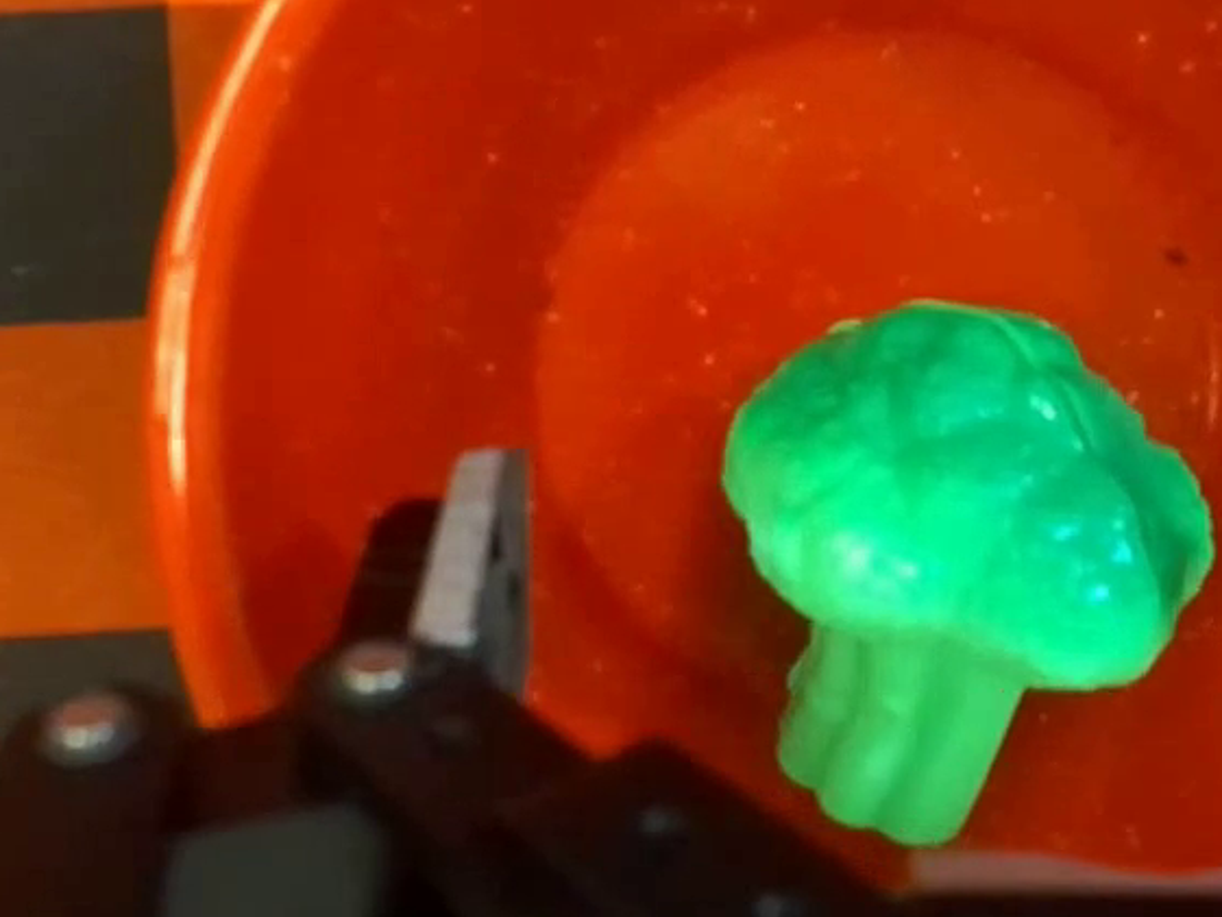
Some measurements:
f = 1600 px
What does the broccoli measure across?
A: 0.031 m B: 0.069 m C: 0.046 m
C
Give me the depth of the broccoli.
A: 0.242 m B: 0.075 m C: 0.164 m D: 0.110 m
C
